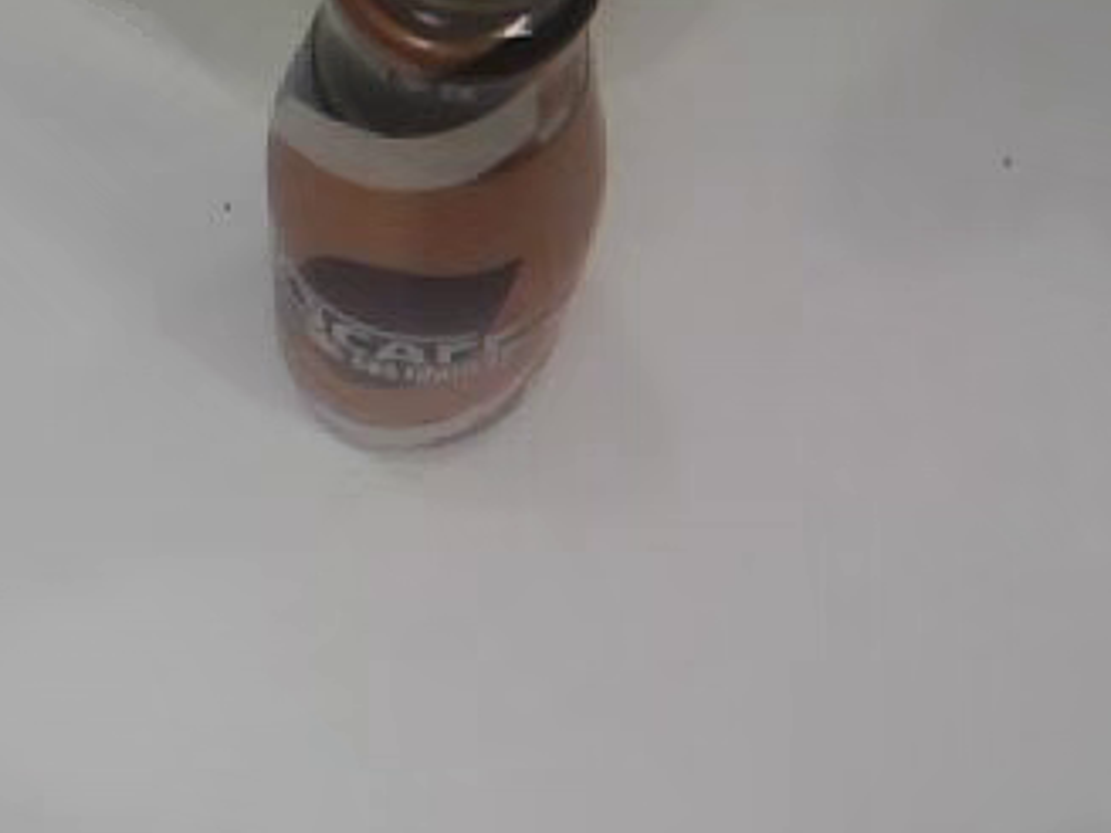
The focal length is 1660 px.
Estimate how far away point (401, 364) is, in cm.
29.2
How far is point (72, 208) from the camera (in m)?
0.354
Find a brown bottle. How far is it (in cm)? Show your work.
Location: (431, 191)
Edge pixels: (269, 173), (604, 177)
Size in pixels = √((604 − 269)² + (177 − 173)²) = 335 px
True size ≈ 5.3 cm
Depth = focal length × true size ÷ size in pixels = 1660 × 5.3 ÷ 335 = 26.3 cm
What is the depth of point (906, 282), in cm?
35.6
